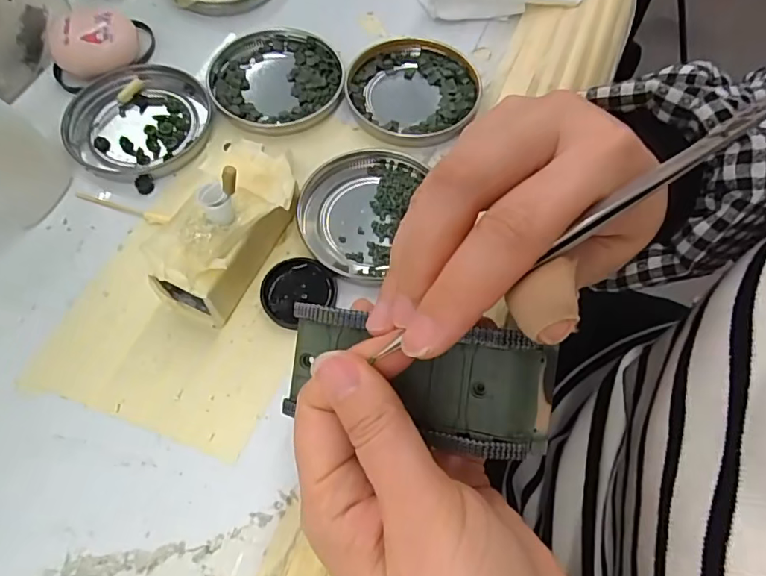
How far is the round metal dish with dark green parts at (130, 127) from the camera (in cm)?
29.9
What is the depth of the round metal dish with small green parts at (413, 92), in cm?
31.4
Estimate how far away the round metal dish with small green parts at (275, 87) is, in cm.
31.6
